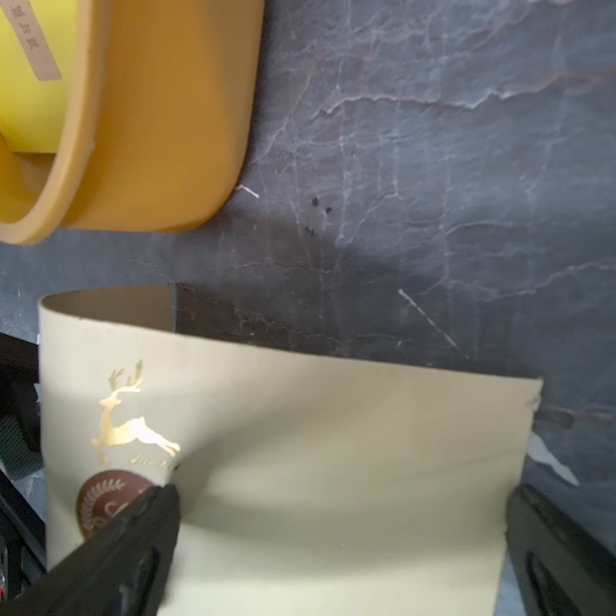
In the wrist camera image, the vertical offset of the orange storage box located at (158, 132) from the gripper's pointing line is 85 millimetres up.
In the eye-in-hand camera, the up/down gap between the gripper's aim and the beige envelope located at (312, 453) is 16 millimetres up.
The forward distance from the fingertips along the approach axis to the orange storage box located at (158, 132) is 56 millimetres.
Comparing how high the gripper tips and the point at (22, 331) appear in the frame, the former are lower.
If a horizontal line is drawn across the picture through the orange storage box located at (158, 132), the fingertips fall below it.
